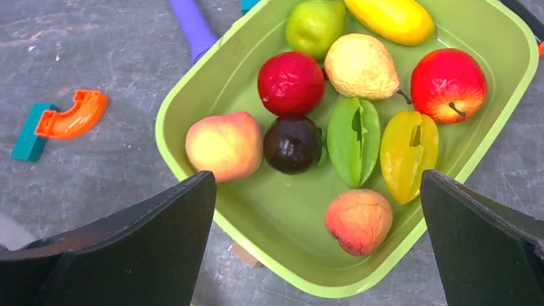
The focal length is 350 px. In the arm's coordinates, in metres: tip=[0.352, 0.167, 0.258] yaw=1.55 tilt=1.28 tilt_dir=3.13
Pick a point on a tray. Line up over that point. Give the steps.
Tray: pixel (273, 204)
Going straight down, the gripper lands at: (331, 236)
Gap right in the picture ≈ -0.065 m
Gap up in the picture ≈ 0.039 m
Picture right, in the arm's axes = (cos(yaw), sin(yaw)) = (cos(1.55), sin(1.55)) = (0.021, 1.000)
Picture up, in the arm's axes = (-sin(yaw), cos(yaw)) = (-1.000, 0.021)
Move = gap right × picture right + gap up × picture up = -0.065 × (0.021, 1.000) + 0.039 × (-1.000, 0.021) = (-0.040, -0.064) m
Target = tip + move = (0.352, 0.167) + (-0.040, -0.064) = (0.312, 0.103) m
Distance to move = √((-0.040)² + (-0.064)²) = 0.075 m
Lined up to begin with (within 0.02 m)? 0.075 ≥ 0.02, so no
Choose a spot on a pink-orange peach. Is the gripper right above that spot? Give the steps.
Pink-orange peach: pixel (359, 210)
Going straight down, the gripper lands at: (331, 236)
Gap right in the picture ≈ 0.027 m
Gap up in the picture ≈ 0.020 m
Picture right, in the arm's axes = (cos(yaw), sin(yaw)) = (cos(1.55), sin(1.55)) = (0.021, 1.000)
Picture up, in the arm's axes = (-sin(yaw), cos(yaw)) = (-1.000, 0.021)
Move = gap right × picture right + gap up × picture up = 0.027 × (0.021, 1.000) + 0.020 × (-1.000, 0.021) = (-0.019, 0.027) m
Target = tip + move = (0.352, 0.167) + (-0.019, 0.027) = (0.333, 0.194) m
Distance to move = √((-0.019)² + 0.027²) = 0.033 m
Lined up (within 0.02 m)? 0.033 ≥ 0.02, so no
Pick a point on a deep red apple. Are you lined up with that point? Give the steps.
Deep red apple: pixel (448, 78)
Going straight down, the gripper lands at: (331, 236)
Gap right in the picture ≈ 0.120 m
Gap up in the picture ≈ 0.147 m
Picture right, in the arm's axes = (cos(yaw), sin(yaw)) = (cos(1.55), sin(1.55)) = (0.021, 1.000)
Picture up, in the arm's axes = (-sin(yaw), cos(yaw)) = (-1.000, 0.021)
Move = gap right × picture right + gap up × picture up = 0.120 × (0.021, 1.000) + 0.147 × (-1.000, 0.021) = (-0.144, 0.123) m
Target = tip + move = (0.352, 0.167) + (-0.144, 0.123) = (0.208, 0.290) m
Distance to move = √((-0.144)² + 0.123²) = 0.189 m
Lined up (within 0.02 m)? 0.189 ≥ 0.02, so no
